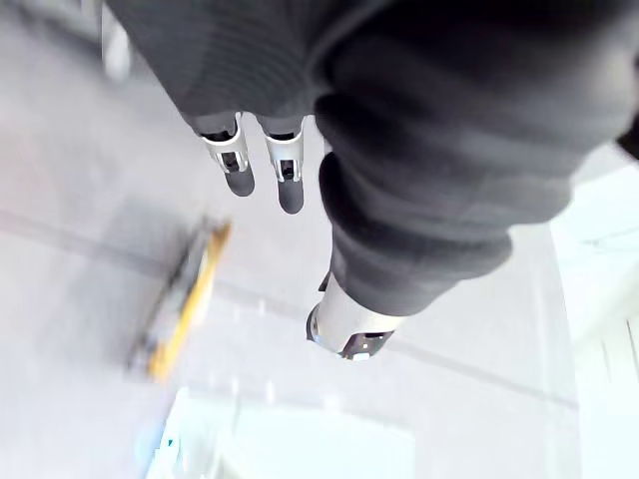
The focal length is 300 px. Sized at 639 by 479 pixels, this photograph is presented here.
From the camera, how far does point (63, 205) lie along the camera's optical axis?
0.482 metres

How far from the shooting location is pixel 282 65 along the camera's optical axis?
0.068 metres

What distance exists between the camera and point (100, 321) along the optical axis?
0.474 meters

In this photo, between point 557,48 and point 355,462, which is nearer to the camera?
point 557,48

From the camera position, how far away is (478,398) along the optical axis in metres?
0.796

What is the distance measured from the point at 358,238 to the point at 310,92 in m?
0.039

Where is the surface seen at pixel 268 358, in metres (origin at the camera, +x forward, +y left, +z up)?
(0.576, 0.113, -0.208)

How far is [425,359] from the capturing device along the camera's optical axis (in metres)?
0.740

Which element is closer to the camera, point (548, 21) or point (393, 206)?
point (548, 21)

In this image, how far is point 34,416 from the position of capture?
40.6cm

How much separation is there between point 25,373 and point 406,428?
26.96 inches

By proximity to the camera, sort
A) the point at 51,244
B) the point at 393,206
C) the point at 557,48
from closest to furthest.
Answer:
the point at 557,48 → the point at 393,206 → the point at 51,244

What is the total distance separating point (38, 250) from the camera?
452mm

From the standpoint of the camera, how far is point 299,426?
1.870 ft

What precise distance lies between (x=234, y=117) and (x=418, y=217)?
0.132 meters

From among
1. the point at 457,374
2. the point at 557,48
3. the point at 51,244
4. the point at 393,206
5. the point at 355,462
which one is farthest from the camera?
the point at 457,374

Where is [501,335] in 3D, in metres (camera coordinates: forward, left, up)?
(0.901, -0.520, -0.256)

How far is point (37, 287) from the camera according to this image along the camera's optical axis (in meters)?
0.441

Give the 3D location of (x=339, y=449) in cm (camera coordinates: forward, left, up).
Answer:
(59.3, -2.5, -39.2)

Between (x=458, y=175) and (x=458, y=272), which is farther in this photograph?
(x=458, y=272)

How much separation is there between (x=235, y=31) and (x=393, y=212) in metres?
0.052

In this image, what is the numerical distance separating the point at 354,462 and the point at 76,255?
62.5 cm

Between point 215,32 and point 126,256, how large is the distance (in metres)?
0.552
